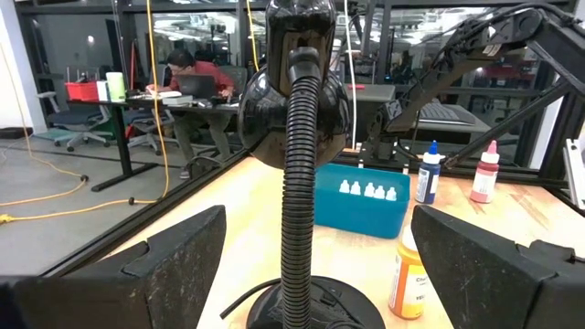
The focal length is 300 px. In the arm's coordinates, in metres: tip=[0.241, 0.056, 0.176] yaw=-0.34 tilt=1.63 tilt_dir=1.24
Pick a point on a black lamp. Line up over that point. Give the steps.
Black lamp: pixel (297, 119)
Spot straight below the gripper: below the picture
Error right in the picture ≈ -0.010 m
Error up in the picture ≈ 0.099 m
Picture right, in the arm's axes = (cos(yaw), sin(yaw)) = (cos(-0.34), sin(-0.34)) = (0.943, -0.333)
Picture up, in the arm's axes = (-sin(yaw), cos(yaw)) = (0.333, 0.943)
Move = error right × picture right + error up × picture up = -0.010 × (0.943, -0.333) + 0.099 × (0.333, 0.943) = (0.024, 0.097) m
New position = tip + move = (0.241, 0.056) + (0.024, 0.097) = (0.265, 0.153) m
Length of the move = √(0.024² + 0.097²) = 0.100 m
Lined up before the move (within 0.02 m)? 0.100 ≥ 0.02, so no
